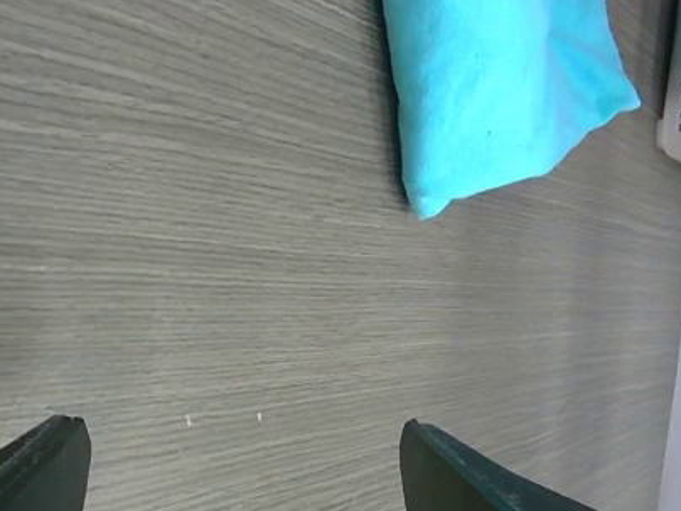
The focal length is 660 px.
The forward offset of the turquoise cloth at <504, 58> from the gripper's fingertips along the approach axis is 7.5 inches.
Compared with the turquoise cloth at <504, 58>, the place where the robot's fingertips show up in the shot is lower.
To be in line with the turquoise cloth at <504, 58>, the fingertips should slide 4.3 inches to the right.
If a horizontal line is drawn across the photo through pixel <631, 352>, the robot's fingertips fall below it.
